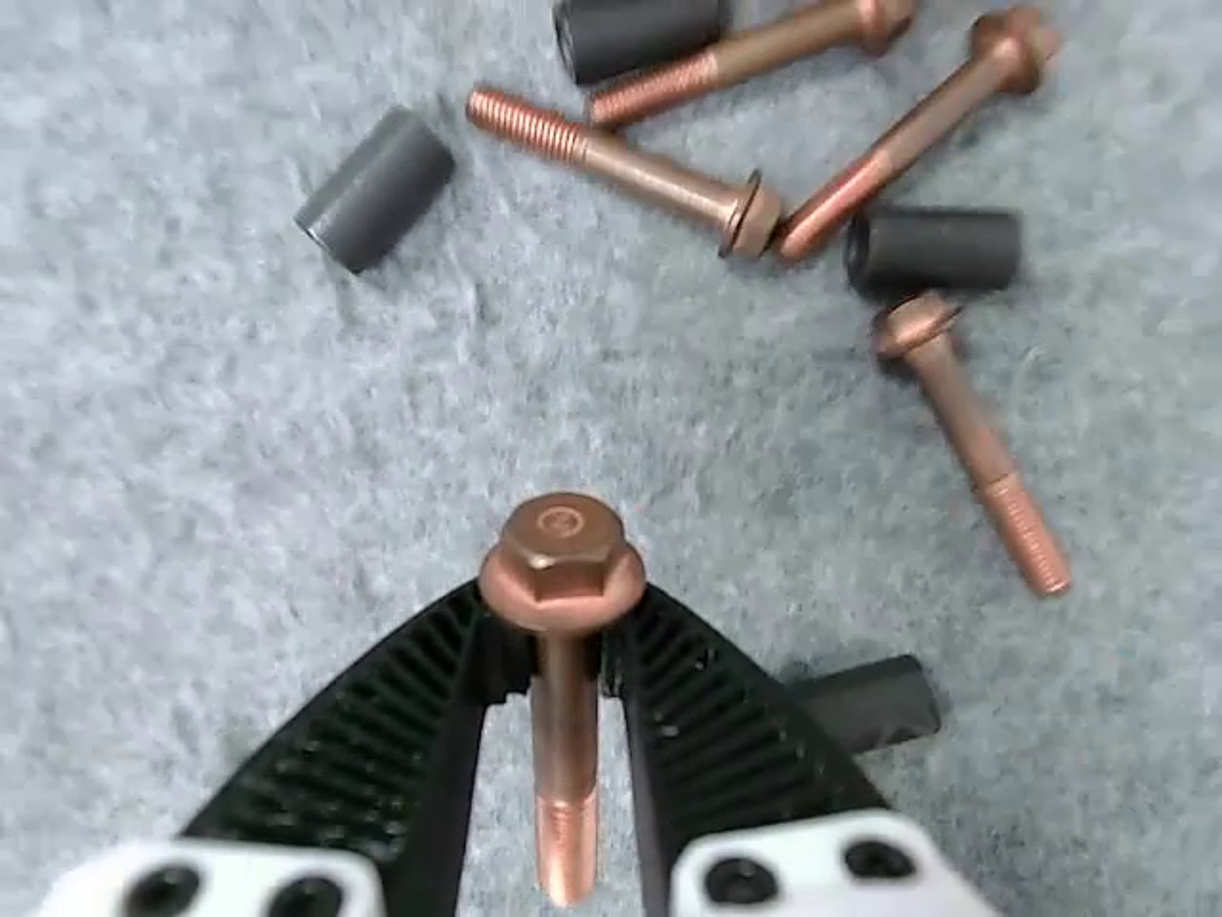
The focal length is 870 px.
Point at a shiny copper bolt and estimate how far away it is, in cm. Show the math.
Position in the image: (909, 333)
Endpoints: (904, 305), (1029, 586)
Size in the image = sqrt((1029 - 904)^2 + (586 - 305)^2) = 308 px
True size ≈ 7.3 cm
Distance = focal length * true size / size in the image = 870 * 7.3 / 308 = 20.6 cm
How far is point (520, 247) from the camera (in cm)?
22.1
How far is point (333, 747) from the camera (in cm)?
9.2
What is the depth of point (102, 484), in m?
0.219
